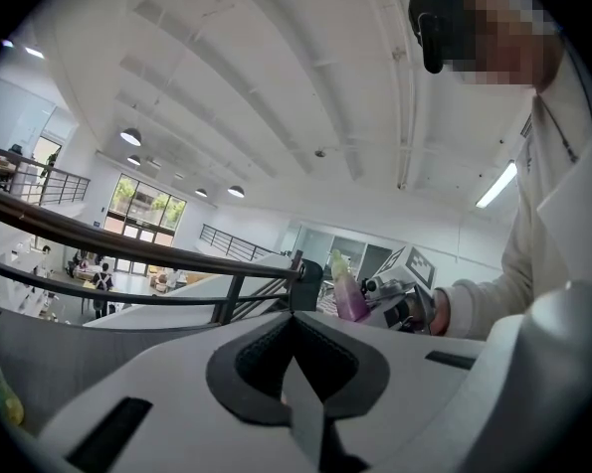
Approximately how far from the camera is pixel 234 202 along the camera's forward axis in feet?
20.365

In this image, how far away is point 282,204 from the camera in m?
4.824

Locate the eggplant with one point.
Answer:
(347, 294)

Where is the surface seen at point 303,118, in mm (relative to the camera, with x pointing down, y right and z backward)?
(-2422, 175, -2593)

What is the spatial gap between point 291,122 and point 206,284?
361.4 centimetres

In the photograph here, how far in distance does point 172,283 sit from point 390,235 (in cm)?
808.3

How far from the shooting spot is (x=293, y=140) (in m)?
3.341

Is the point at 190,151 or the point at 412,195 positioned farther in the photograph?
the point at 190,151

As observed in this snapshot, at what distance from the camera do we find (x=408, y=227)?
2837 mm

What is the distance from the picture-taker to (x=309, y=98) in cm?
207.0

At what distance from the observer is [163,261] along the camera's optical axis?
44.1 cm

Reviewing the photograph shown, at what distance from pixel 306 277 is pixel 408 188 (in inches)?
136.12

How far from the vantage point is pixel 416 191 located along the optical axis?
112.41 inches

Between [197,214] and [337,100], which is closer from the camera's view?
[337,100]

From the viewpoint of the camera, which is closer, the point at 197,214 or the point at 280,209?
the point at 280,209

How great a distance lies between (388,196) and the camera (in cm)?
322.1

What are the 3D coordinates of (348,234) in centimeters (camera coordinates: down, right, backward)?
(-8.6, 180.4, -495.7)

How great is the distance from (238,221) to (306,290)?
552.5cm
